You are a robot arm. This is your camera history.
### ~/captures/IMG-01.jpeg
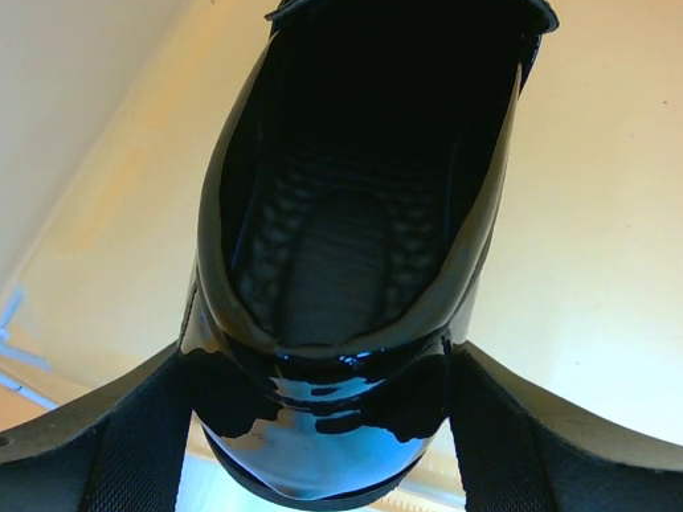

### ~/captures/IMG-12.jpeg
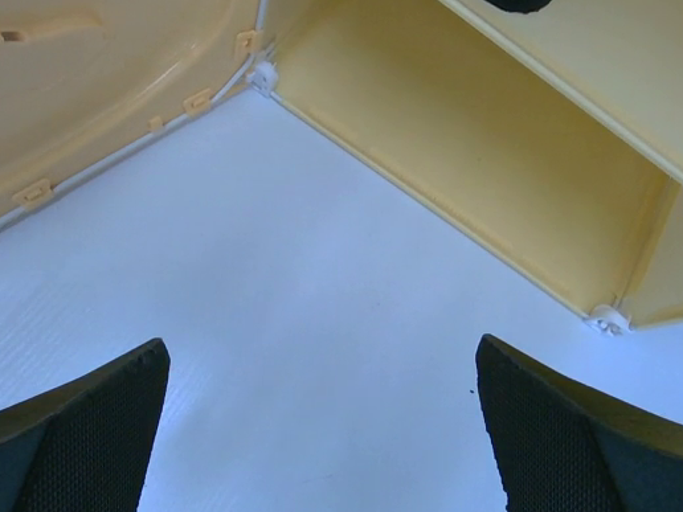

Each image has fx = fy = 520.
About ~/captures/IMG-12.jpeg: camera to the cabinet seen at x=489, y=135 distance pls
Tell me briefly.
Somewhere near 454 mm.
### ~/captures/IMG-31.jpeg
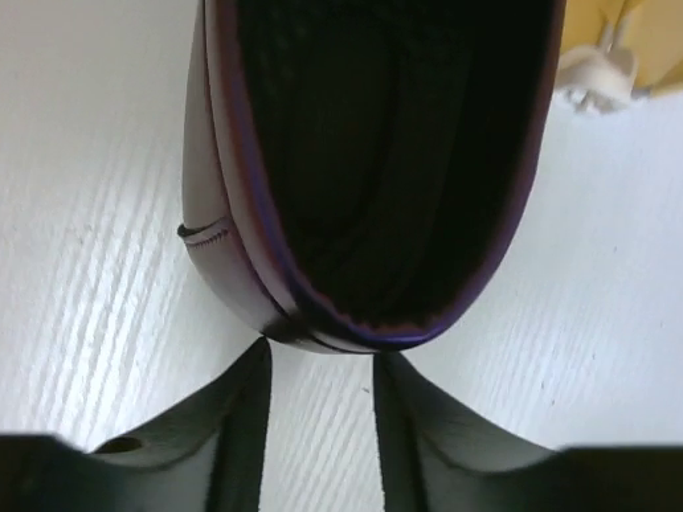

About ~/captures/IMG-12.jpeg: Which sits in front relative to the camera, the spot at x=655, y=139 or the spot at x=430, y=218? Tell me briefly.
That's the spot at x=655, y=139.
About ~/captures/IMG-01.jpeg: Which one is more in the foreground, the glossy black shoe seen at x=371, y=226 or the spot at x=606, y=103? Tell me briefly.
That would be the glossy black shoe seen at x=371, y=226.
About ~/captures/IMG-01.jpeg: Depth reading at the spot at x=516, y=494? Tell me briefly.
The depth is 90 mm.
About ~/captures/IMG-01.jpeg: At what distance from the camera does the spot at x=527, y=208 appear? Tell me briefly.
Estimated at 223 mm.
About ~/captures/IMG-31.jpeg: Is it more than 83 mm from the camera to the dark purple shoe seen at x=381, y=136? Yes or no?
Yes.
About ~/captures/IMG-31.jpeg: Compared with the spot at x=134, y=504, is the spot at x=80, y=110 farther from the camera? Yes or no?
Yes.
